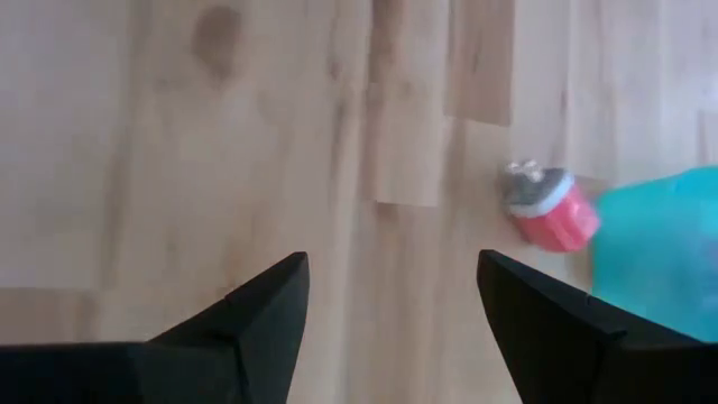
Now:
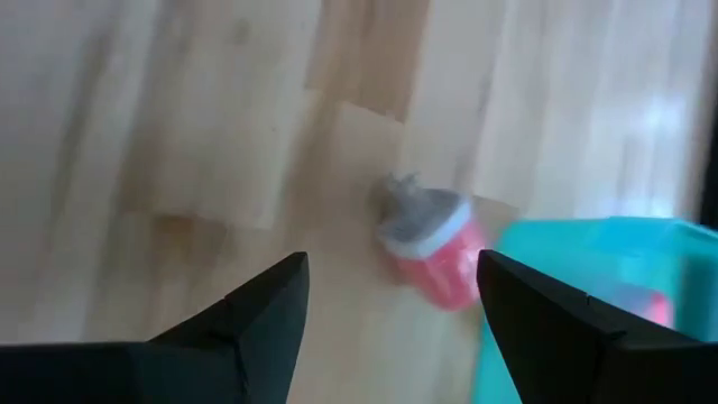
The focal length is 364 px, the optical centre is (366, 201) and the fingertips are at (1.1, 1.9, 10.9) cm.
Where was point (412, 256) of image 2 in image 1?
[531, 216]
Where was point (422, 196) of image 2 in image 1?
[533, 175]
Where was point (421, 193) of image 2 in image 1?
[532, 173]
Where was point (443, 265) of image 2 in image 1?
[557, 220]
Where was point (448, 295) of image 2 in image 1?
[563, 241]
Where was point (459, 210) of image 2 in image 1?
[564, 179]
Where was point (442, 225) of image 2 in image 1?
[551, 192]
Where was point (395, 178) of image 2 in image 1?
[511, 165]
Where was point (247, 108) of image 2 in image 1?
[414, 134]
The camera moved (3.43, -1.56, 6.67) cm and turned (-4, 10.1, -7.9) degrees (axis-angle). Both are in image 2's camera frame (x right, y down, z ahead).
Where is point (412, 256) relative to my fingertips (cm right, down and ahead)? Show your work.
Same point in image 1: (531, 216)
Lens distortion: small
Without the rotation = (531, 216) rotated by (4, -10.1, 7.9) degrees = (457, 207)
Shift in y = 207 - 256 = -49 px
Pixels from centre = 207 - 201 = 6 px
Depth = (focal length * move down - pixels from centre * move ahead) / shift = (364 * (-1.56) - 6 * 6.67) / (-49) = (-567.84 - 40.02) / (-49) = -607.86 / (-49) = 12.4 cm
Right of the camera = (x - centre x) * depth / focal length = (412 - 366) * 12.4 / 364 = 1.6 cm
Down from the camera = (y - centre y) * depth / focal length = (256 - 201) * 12.4 / 364 = 1.9 cm
Offset = (right, down, depth) - fingertips = (1.6, 1.9, 12.4) - (1.1, 1.9, 10.9) = (0.5, 0.0, 1.5) cm
Is that point where the fingertips would close? maybe
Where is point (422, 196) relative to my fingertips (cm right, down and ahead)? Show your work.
Same point in image 1: (533, 175)
Lens distortion: small
Without the rotation = (533, 175) rotated by (4, -10.1, 7.9) degrees = (465, 169)
Shift in x = 465 - 422 = 43 px
Pixels from centre = 465 - 366 = 99 px
Depth = (focal length * move right - pixels from centre * move ahead) / shift = (364 * 3.43 - 99 * 6.67) / 43 = (1248.52 - 660.33) / 43 = 588.19 / 43 = 13.7 cm
Right of the camera = (x - centre x) * depth / focal length = (422 - 366) * 13.7 / 364 = 2.1 cm
Down from the camera = (y - centre y) * depth / focal length = (196 - 201) * 13.7 / 364 = -0.2 cm
Offset = (right, down, depth) - fingertips = (2.1, -0.2, 13.7) - (1.1, 1.9, 10.9) = (1.0, -2.1, 2.8) cm
Is that point where the fingertips would close? no
